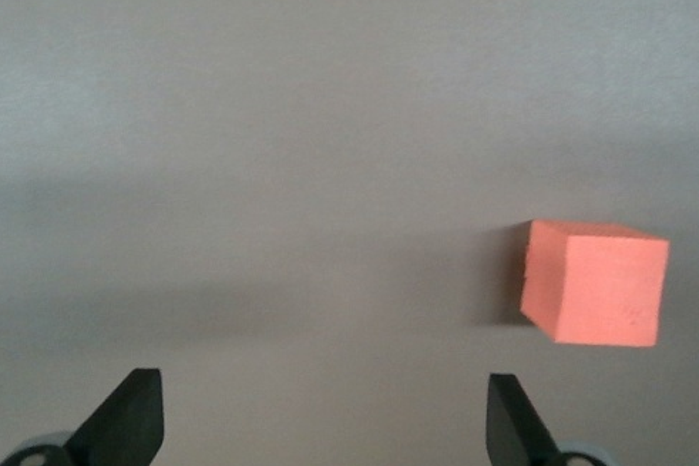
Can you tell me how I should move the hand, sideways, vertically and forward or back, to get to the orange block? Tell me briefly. Roughly 0.140 m right, 0.006 m up and 0.144 m forward.
